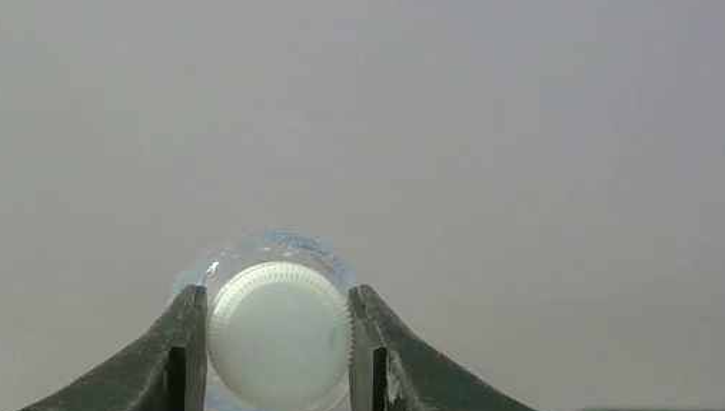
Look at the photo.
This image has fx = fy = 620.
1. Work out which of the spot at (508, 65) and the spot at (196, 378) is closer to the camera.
The spot at (196, 378).
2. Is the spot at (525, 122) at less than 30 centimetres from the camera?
No.
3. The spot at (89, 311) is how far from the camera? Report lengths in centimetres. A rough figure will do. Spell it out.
Forty-nine centimetres.
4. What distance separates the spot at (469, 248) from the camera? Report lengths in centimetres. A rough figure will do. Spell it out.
Forty-nine centimetres.
